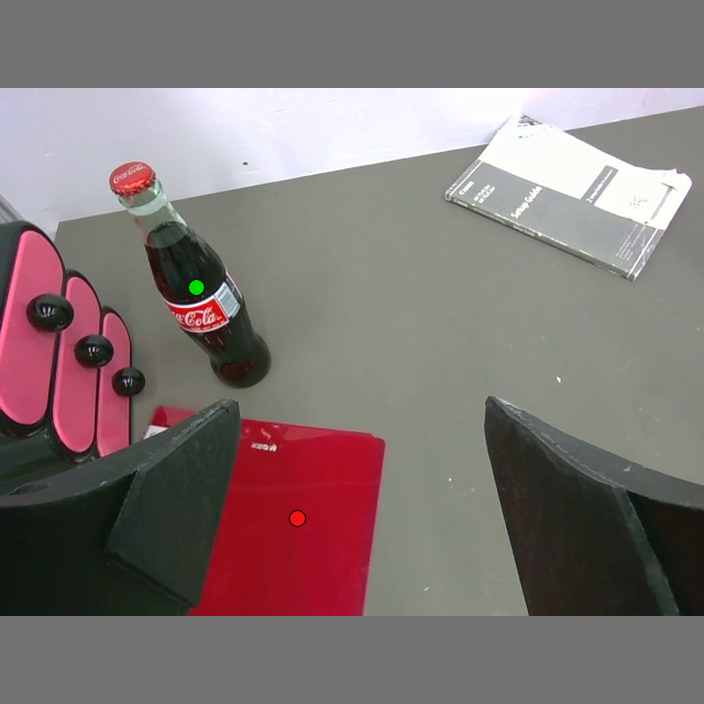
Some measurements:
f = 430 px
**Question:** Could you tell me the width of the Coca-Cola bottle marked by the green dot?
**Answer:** Around 2.0in.

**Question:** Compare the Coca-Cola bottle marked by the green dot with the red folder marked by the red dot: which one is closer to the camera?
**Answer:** The Coca-Cola bottle.

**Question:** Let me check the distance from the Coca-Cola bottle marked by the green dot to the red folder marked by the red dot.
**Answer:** Around 8.5in.

